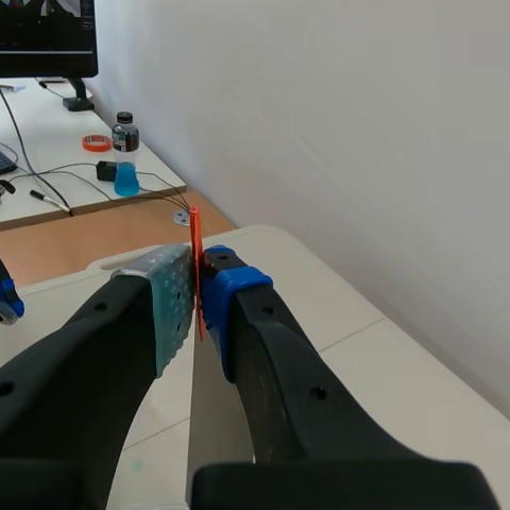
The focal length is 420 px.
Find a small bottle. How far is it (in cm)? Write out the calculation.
Pixel: (125, 133)
Opposite edges: (125, 112), (126, 195)
Apparent size = √((126 − 125)² + (195 − 112)²) = 83 px
Physical size ≈ 22.8 cm
Distance = focal length × physical size / apparent size = 420 × 22.8 / 83 = 115.4 cm
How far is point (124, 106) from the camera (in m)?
1.518
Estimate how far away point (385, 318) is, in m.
0.601
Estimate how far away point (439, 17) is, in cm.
56.8
